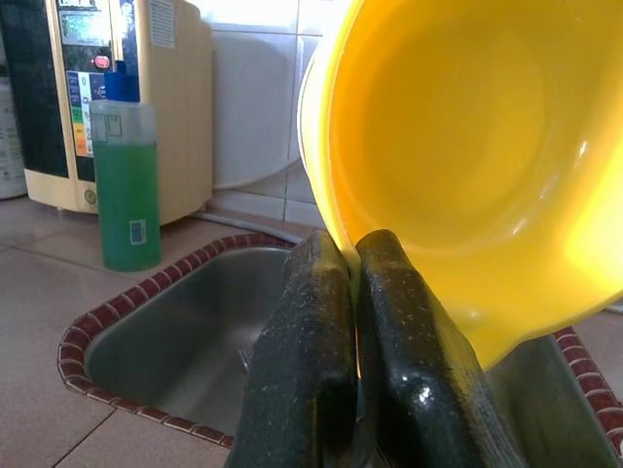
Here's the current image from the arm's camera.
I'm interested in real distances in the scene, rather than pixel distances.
Question: Next, the distance between the spot at pixel (611, 331) and the spot at pixel (462, 76). Answer in a sentence.
Answer: The direct distance between the spot at pixel (611, 331) and the spot at pixel (462, 76) works out to 14.5 inches.

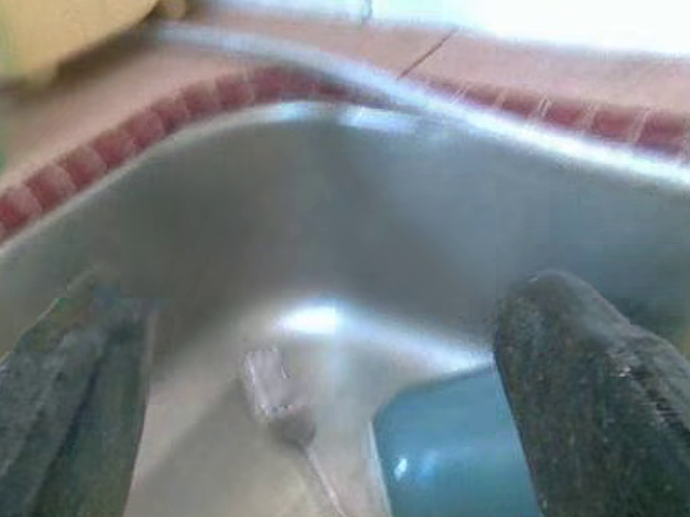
Question: Next, the distance between the spot at pixel (504, 358) and the spot at pixel (235, 462). Answer in a sentence.
Answer: The direct distance between the spot at pixel (504, 358) and the spot at pixel (235, 462) works out to 10.6 inches.

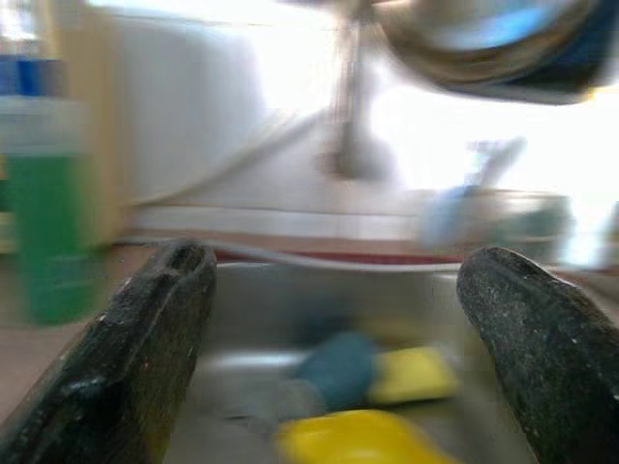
Question: Next, the distance between the spot at pixel (485, 200) and the spot at pixel (20, 193). Answer in a sentence.
Answer: The direct distance between the spot at pixel (485, 200) and the spot at pixel (20, 193) works out to 18.5 inches.

